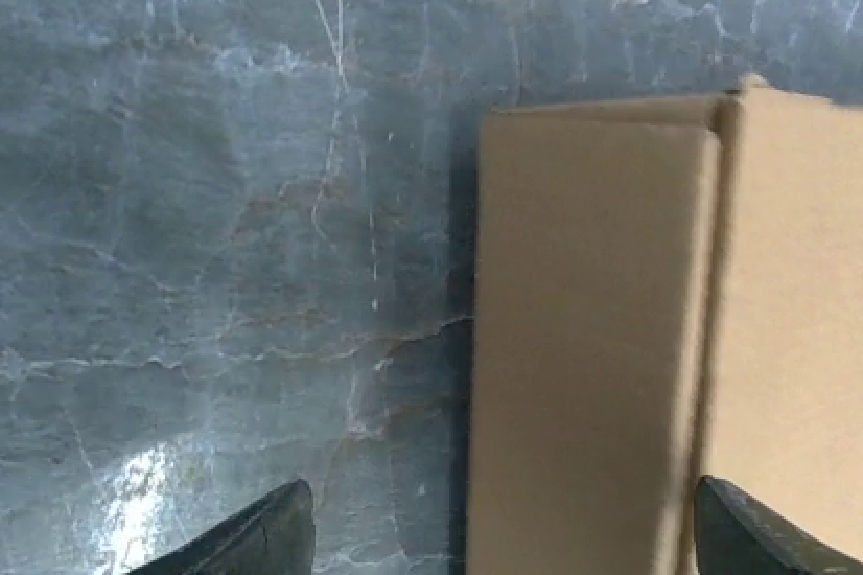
Operator: Left or right: where is the box located at 761,287 relative to the jaws? Reply in plain English.
Robot: The answer is right.
Operator: how far in front of the tool tip is the box located at 761,287, along the approach
Reply in plain English.
Robot: Estimated 32 mm.
